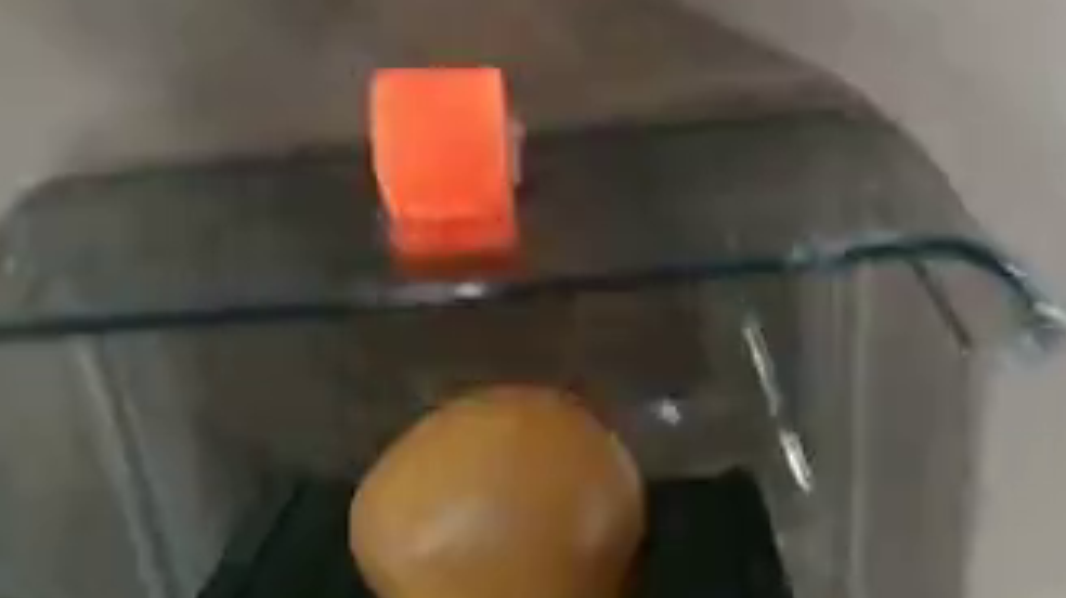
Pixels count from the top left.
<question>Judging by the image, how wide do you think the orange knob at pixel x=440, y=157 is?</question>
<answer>1.6 cm</answer>
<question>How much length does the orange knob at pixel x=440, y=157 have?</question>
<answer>2.3 cm</answer>
